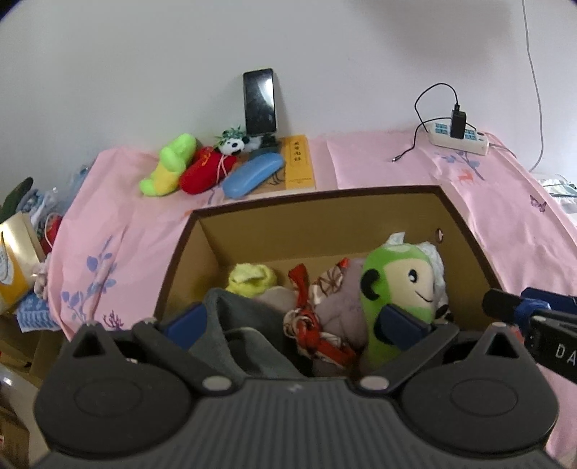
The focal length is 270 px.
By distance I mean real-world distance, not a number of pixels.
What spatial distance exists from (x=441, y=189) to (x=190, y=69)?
1.969ft

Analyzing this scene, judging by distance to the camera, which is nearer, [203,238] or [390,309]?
[390,309]

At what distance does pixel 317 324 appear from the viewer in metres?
0.25

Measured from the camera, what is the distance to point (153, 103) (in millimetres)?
561

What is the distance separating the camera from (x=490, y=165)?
510mm

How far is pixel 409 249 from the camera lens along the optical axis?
23.8 cm

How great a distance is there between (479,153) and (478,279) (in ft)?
1.64

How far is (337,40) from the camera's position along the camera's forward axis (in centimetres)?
48.8

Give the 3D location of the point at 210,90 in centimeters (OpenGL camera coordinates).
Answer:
(-21.2, 36.6, -56.0)

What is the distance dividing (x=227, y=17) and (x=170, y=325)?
64.0 centimetres

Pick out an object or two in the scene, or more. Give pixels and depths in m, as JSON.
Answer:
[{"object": "cardboard box", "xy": [325, 206], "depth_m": 0.323}, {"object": "panda", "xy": [233, 144], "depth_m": 0.571}, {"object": "green plush", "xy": [170, 166], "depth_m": 0.521}, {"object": "grey cloth", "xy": [238, 325], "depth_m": 0.233}, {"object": "pink-covered counter", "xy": [397, 166], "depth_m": 0.535}, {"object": "red plush", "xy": [204, 170], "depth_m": 0.548}]

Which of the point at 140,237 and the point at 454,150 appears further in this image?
the point at 454,150

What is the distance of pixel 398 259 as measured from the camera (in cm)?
22.8

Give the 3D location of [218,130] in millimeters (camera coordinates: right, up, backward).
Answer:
(-205, 284, -640)

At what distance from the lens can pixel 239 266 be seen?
12.04 inches

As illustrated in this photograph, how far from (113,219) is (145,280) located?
233 millimetres

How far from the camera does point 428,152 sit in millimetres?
566

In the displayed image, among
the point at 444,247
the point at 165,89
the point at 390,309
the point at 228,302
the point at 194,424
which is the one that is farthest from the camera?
the point at 165,89
